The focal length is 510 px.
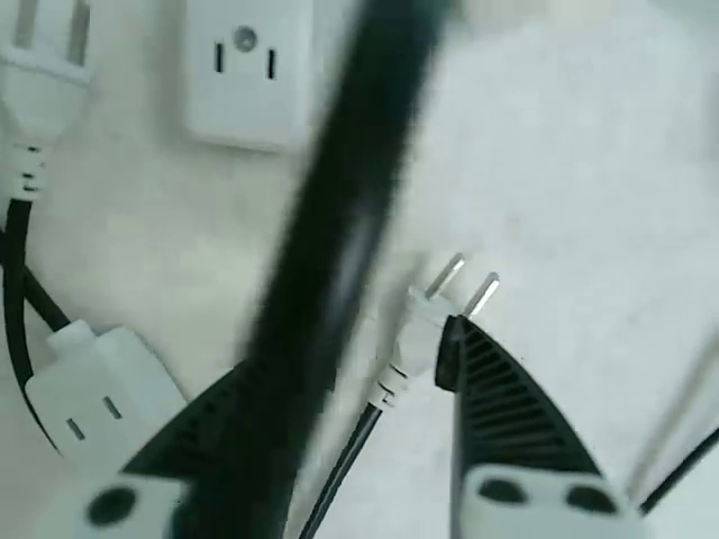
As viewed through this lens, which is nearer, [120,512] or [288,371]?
[120,512]

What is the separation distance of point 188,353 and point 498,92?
0.118m

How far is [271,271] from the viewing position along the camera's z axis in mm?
149

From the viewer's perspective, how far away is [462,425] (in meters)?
0.095

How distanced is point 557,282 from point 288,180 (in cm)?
8.6

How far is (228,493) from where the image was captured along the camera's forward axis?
0.079 m

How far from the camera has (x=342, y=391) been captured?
15.8 centimetres

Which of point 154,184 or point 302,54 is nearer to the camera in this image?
point 302,54

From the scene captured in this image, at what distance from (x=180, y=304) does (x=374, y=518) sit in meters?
0.094

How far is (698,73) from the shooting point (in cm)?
14.1

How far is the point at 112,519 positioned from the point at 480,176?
4.65 inches

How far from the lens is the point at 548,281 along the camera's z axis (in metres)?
0.153

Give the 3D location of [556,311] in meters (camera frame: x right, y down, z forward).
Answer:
(0.057, 0.013, 0.155)

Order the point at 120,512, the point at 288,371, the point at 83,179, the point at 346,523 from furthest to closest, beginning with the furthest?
the point at 346,523 → the point at 83,179 → the point at 288,371 → the point at 120,512

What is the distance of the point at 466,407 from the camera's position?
0.325 ft

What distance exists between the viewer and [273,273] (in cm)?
15.0

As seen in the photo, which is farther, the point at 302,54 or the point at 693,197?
the point at 693,197

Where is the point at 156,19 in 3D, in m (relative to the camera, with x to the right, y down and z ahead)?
(-0.057, -0.067, 0.135)

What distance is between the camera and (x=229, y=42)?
0.118m

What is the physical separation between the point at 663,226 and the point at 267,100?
0.118 m

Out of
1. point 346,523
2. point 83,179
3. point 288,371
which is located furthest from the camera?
point 346,523

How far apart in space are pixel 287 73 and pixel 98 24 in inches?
2.27

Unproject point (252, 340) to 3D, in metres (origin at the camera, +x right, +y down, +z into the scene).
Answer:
(-0.036, 0.021, 0.154)
